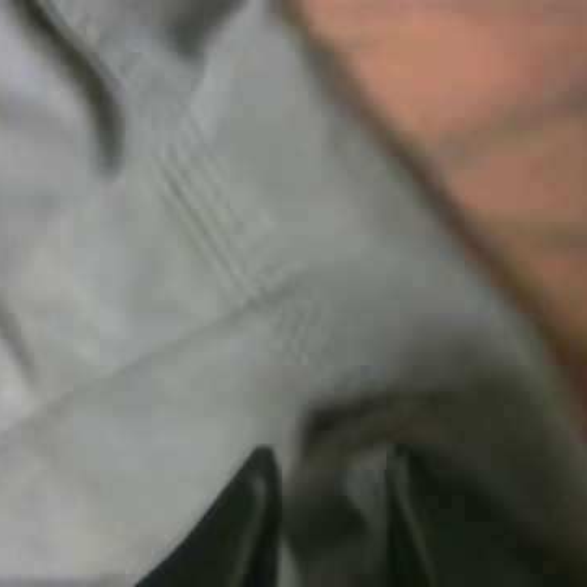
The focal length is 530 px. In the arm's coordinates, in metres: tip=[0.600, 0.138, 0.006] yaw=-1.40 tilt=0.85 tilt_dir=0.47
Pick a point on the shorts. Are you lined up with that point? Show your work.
Shorts: pixel (59, 294)
Where the gripper would land if it went straight down: (343, 486)
Error right in the picture ≈ -0.081 m
Error up in the picture ≈ 0.049 m
Picture right, in the arm's axes = (cos(yaw), sin(yaw)) = (cos(-1.40), sin(-1.40)) = (0.170, -0.985)
Picture up, in the arm's axes = (-sin(yaw), cos(yaw)) = (0.985, 0.170)
Move = error right × picture right + error up × picture up = -0.081 × (0.170, -0.985) + 0.049 × (0.985, 0.170) = (0.034, 0.088) m
Goal = tip + move = (0.600, 0.138) + (0.034, 0.088) = (0.634, 0.226) m
Distance to move = √(0.034² + 0.088²) = 0.094 m
Lined up (within 0.02 m)? 0.094 ≥ 0.02, so no
